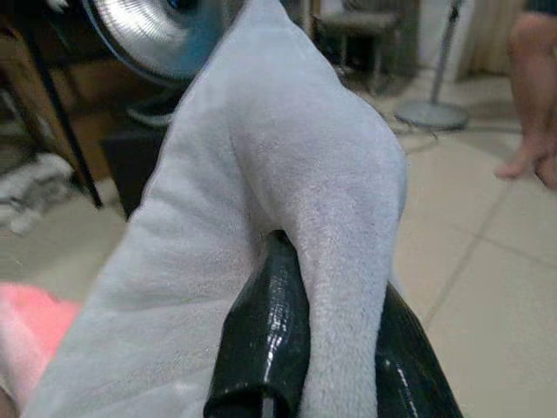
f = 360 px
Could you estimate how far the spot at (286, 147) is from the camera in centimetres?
It's about 9.0 centimeters away.
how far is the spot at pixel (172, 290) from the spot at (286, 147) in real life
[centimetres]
About 5.6 centimeters, straight-line.
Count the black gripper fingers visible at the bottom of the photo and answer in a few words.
Two gripper fingers
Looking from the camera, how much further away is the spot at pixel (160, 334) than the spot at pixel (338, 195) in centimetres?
Close to 3.2 centimeters.
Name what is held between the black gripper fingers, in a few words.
A light grey cloth
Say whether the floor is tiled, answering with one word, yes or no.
Yes
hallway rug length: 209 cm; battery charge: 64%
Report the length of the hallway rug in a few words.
209 cm
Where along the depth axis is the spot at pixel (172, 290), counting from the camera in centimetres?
10.8 centimeters.
